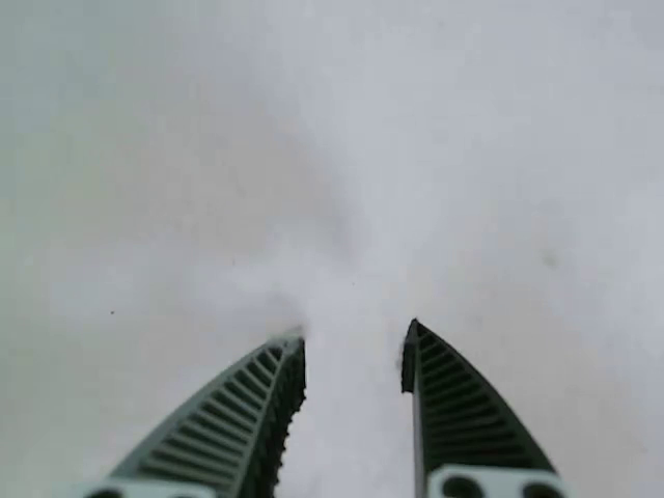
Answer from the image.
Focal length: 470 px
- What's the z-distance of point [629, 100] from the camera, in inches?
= 6.4
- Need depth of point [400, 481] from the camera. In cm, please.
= 16.1
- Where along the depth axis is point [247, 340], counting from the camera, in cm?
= 15.1
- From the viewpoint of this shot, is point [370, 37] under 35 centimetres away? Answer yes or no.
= Yes
